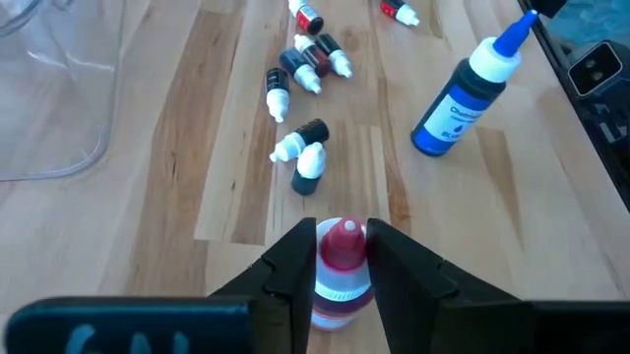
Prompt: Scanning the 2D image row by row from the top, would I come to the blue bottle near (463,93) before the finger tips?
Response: yes

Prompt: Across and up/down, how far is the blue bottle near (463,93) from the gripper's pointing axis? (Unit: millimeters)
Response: 88 mm right / 37 mm up

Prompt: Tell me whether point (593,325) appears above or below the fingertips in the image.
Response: below

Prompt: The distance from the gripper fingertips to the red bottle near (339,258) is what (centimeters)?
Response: around 1.0 cm

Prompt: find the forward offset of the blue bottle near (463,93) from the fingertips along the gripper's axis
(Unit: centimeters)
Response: around 12.6 cm

